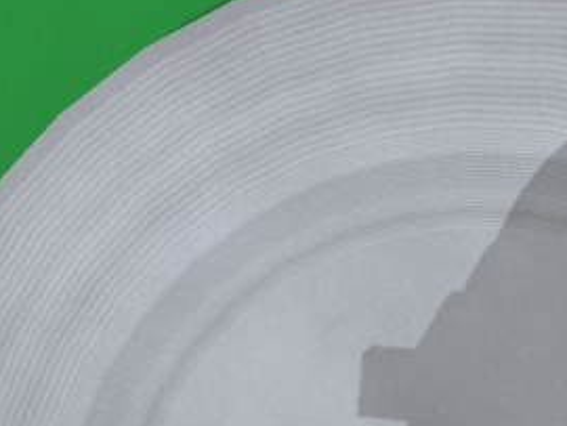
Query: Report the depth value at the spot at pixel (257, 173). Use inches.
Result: 6.3 in
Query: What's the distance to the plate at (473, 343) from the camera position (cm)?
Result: 15.5 cm
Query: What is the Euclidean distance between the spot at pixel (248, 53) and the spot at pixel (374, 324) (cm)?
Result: 5.2 cm
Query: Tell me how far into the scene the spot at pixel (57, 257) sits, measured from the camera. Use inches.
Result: 6.4 in
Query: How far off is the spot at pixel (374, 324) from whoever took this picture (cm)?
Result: 15.9 cm
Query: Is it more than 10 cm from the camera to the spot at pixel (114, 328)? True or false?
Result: true
